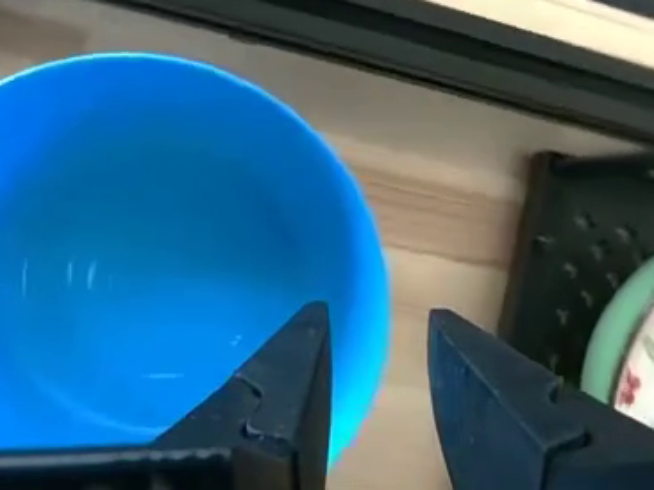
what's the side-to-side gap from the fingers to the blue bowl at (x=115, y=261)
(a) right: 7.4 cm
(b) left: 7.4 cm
b
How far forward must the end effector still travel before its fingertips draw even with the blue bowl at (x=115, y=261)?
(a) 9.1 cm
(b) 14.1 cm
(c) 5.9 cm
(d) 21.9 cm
c
